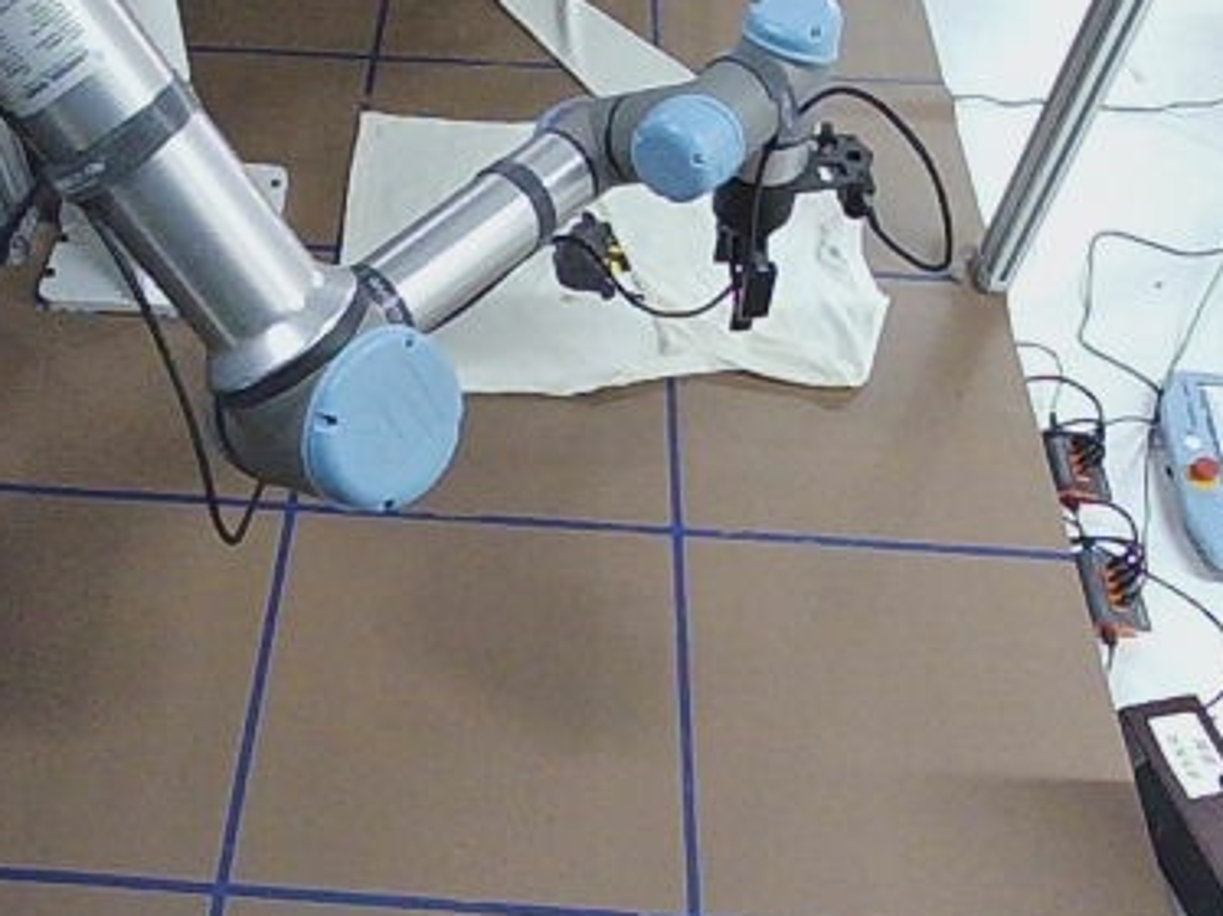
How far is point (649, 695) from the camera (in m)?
1.124
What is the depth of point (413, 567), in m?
1.204
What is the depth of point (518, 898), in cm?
101.4
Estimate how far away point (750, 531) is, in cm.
123.2
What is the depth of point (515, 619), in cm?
117.2
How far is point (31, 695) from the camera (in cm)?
112.5
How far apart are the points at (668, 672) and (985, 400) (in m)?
0.518
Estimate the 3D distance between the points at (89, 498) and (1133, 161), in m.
1.534
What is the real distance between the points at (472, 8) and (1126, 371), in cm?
103.3
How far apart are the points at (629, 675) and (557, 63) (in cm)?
98.2
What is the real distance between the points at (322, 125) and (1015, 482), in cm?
97.9
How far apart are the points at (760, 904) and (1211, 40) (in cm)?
172.6
